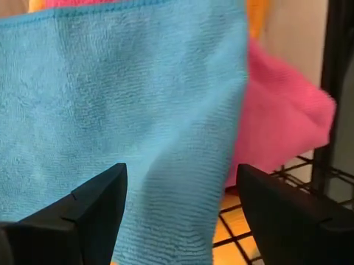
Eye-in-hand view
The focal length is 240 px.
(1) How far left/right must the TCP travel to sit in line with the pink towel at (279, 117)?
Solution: About 2.6 in to the right, I think.
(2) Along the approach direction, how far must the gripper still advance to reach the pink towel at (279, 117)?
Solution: Looks like 2.1 in.
